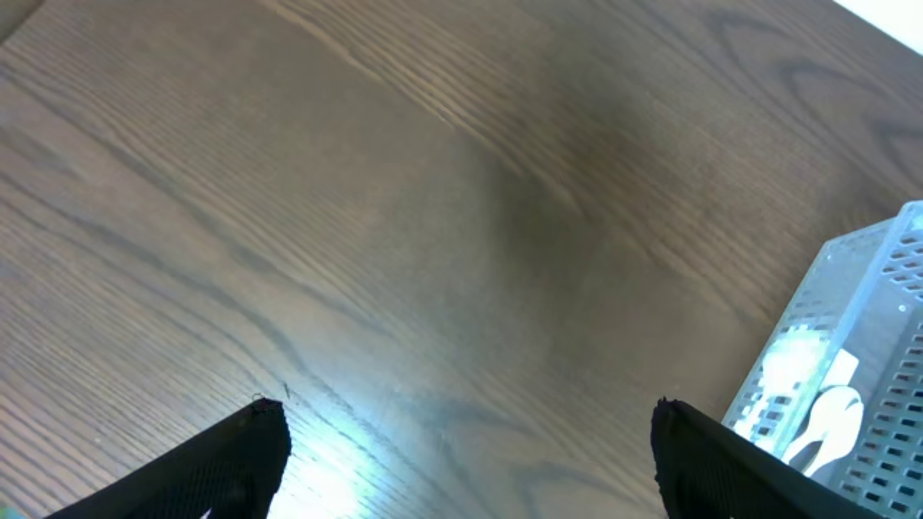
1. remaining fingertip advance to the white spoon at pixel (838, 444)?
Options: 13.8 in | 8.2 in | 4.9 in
8.2 in
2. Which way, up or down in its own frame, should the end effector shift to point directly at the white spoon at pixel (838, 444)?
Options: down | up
down
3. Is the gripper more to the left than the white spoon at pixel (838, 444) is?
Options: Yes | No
Yes
